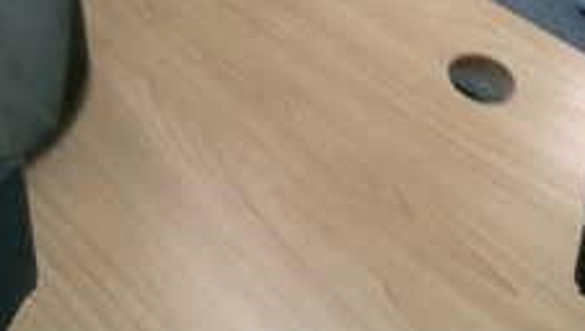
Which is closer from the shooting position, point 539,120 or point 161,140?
point 161,140

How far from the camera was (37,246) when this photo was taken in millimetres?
310

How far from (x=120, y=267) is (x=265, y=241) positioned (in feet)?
0.272

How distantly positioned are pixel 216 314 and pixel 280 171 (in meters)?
0.099

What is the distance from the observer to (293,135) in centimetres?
37.3

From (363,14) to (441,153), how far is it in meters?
0.139

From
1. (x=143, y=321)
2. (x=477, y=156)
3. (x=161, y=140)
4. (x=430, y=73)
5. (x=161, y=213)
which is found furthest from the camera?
(x=430, y=73)

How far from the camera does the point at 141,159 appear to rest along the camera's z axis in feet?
1.147

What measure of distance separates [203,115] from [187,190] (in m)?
0.059

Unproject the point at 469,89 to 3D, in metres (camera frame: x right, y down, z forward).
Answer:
(0.131, -0.058, 0.428)

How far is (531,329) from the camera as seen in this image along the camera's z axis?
321 millimetres

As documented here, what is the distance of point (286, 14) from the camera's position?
0.439 meters

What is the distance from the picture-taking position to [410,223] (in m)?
0.348

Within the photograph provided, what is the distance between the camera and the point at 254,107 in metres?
0.383

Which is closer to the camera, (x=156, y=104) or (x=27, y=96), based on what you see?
(x=27, y=96)

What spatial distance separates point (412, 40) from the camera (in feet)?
1.440

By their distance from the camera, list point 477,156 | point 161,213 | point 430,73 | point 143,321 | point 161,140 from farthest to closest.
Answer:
point 430,73
point 477,156
point 161,140
point 161,213
point 143,321

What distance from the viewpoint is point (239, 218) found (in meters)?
0.335

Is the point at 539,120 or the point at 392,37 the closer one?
the point at 539,120

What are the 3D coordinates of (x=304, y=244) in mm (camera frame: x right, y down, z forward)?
(6, 46, 331)

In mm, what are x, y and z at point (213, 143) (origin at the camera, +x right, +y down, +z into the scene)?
(-52, -14, 362)

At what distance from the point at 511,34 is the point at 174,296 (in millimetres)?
332

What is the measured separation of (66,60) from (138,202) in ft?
0.319
